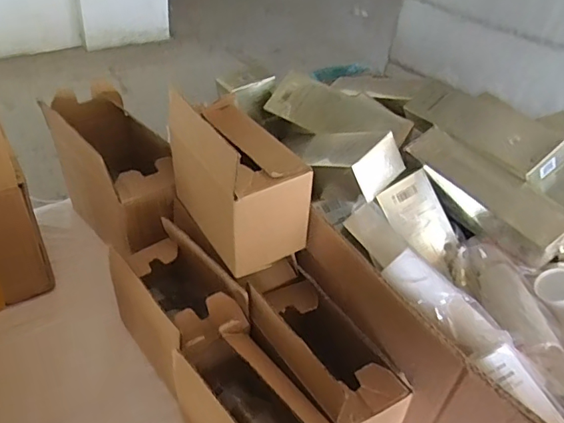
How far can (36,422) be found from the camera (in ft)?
1.79

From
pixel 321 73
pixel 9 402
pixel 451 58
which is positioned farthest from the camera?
pixel 321 73

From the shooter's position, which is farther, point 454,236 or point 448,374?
point 454,236

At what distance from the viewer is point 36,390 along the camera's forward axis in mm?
576

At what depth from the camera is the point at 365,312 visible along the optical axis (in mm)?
515

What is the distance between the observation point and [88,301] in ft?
2.23

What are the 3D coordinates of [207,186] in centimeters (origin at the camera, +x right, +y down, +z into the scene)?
(-8.3, -2.7, 52.0)

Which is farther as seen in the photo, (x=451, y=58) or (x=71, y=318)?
(x=451, y=58)

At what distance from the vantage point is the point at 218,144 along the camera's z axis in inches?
18.24

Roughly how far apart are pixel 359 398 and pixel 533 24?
69.7 centimetres

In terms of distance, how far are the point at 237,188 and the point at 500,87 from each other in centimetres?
65.6

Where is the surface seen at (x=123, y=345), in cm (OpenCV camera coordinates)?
(-21.7, 18.3, 62.9)

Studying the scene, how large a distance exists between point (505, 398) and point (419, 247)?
0.714 feet

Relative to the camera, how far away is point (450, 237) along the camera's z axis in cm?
62.7

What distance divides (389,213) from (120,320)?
394mm

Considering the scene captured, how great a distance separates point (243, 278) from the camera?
0.54 meters

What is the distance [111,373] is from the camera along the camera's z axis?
1.971ft

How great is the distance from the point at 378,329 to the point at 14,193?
46.8 cm

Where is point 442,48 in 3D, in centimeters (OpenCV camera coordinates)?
(31.0, -31.8, 98.6)

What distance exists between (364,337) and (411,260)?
3.76 inches

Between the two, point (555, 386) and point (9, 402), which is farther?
point (9, 402)

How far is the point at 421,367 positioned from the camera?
0.47m

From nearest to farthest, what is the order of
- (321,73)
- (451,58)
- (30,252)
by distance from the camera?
1. (30,252)
2. (451,58)
3. (321,73)
